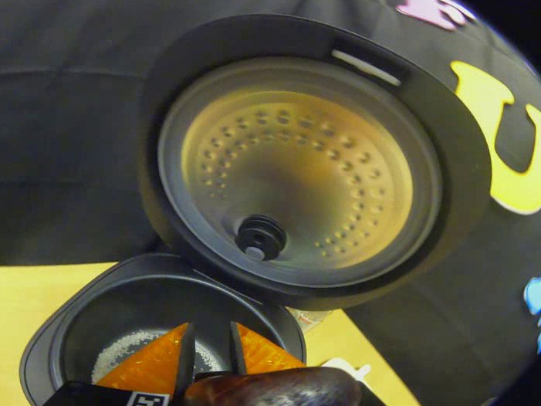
**Question:** Ranking the spot at (379, 356) and the spot at (34, 286) by distance from the camera, which comes out farther? Answer in a sentence.
**Answer:** The spot at (379, 356) is the farther one.

**Question:** Ranking the spot at (325, 360) and the spot at (356, 335) by distance from the camera, which comes out farther? Answer in a sentence.
**Answer:** The spot at (356, 335) is the farther one.

**Question:** Ranking the spot at (407, 288) and the spot at (47, 309) by distance from the camera, which comes out farther? Answer in a sentence.
**Answer:** The spot at (407, 288) is the farther one.

**Question:** The spot at (414, 292): more than 92 centimeters from the lens or not? Return a boolean.
**Answer:** False

**Question:** How far is it from the spot at (325, 360) over to the spot at (379, 356)? Tell me briefly.
**Answer:** About 22.4 centimeters apart.

